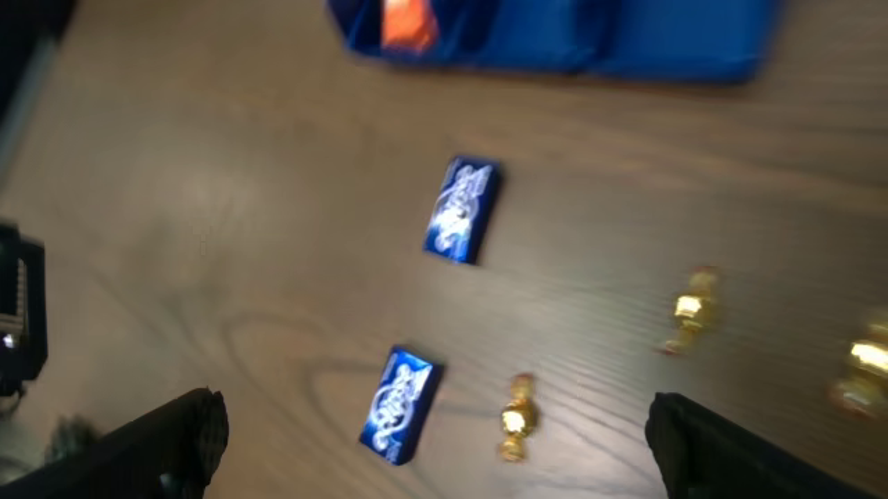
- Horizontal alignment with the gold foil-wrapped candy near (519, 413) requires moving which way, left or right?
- Right.
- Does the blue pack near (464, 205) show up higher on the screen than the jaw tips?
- Yes.
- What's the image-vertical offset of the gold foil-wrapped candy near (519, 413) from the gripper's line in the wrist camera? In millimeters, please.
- A correction of 162 mm down.
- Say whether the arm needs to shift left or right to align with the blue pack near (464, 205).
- Right, judging by the image.
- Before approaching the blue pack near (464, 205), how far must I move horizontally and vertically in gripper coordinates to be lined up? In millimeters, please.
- The gripper should go 11 mm right and 50 mm down.
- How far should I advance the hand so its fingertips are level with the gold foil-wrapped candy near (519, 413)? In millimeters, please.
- Still 142 mm.
